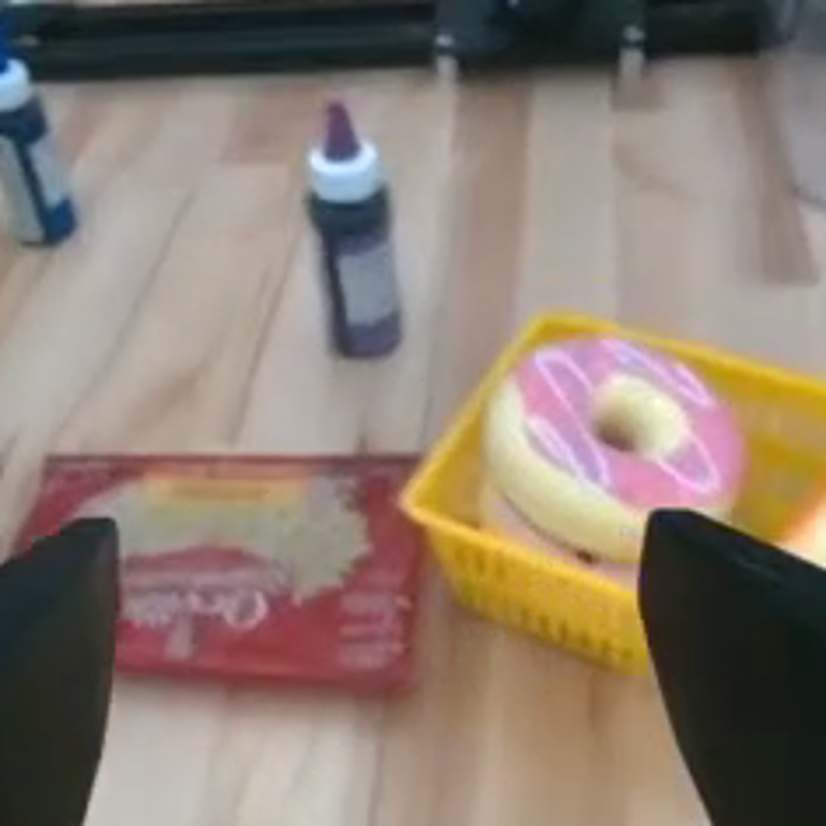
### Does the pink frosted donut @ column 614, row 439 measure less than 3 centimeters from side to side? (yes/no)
No

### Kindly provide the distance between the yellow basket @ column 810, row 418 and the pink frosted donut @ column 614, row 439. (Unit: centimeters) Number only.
6.8

